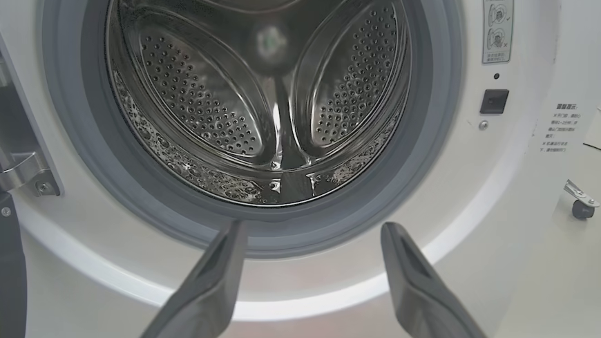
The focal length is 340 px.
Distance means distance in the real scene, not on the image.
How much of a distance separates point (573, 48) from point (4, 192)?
45.1cm

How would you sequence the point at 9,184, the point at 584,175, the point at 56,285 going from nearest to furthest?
the point at 9,184 → the point at 56,285 → the point at 584,175

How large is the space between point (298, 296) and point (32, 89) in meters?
0.312

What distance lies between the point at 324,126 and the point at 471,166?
379mm

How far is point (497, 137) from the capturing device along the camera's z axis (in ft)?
1.005

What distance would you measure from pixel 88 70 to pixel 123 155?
0.078 metres

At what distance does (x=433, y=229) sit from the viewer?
34.9cm

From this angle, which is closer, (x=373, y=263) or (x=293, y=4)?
(x=373, y=263)

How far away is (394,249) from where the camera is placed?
0.284 feet

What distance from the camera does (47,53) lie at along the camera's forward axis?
25.5cm

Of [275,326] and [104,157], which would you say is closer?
[104,157]

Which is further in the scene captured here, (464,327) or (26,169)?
(26,169)

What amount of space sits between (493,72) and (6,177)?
0.393 meters

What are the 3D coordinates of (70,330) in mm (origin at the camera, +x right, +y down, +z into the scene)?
(-250, 174, 355)

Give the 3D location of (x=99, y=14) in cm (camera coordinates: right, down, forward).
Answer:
(-15.3, -11.7, 27.3)

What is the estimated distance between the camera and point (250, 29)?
590mm

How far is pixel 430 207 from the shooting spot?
0.339 meters

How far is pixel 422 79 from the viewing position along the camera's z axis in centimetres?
29.1

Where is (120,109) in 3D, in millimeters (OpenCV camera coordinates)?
(-181, -58, 353)

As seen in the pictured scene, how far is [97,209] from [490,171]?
0.375m

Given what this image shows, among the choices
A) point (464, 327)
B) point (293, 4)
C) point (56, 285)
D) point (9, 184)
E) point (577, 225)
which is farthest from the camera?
point (577, 225)

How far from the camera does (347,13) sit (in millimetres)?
577

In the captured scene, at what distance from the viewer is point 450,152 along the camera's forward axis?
0.313m
